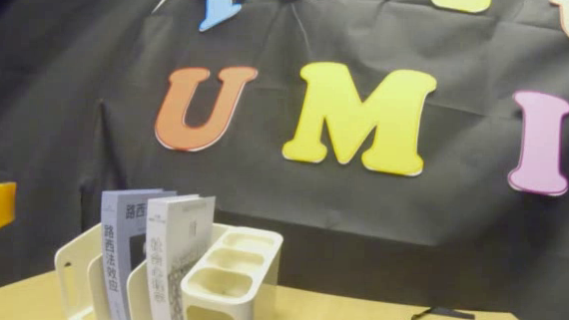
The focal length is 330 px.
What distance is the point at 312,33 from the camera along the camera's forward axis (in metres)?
0.942

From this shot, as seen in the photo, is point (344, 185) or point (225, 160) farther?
point (225, 160)

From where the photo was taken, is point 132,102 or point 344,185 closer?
point 344,185

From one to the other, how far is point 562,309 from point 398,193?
0.580 meters

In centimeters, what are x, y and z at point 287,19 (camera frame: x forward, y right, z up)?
(98.3, -2.9, 52.1)

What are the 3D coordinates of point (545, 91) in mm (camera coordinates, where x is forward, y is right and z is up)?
(664, 646, 267)

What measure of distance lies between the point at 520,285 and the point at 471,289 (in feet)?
0.457

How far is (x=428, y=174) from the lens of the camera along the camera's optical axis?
73.3cm

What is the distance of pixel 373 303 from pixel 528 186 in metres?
0.510

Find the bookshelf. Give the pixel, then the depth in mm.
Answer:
[227, 298], 371 mm

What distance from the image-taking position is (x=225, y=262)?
495mm

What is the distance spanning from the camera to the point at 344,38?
903 mm

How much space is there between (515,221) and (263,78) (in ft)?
2.682

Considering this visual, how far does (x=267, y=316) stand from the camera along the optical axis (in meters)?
0.488

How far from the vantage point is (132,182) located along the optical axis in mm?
941

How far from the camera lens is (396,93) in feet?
2.665

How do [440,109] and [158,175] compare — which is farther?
[158,175]

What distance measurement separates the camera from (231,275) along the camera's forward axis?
46.4 centimetres
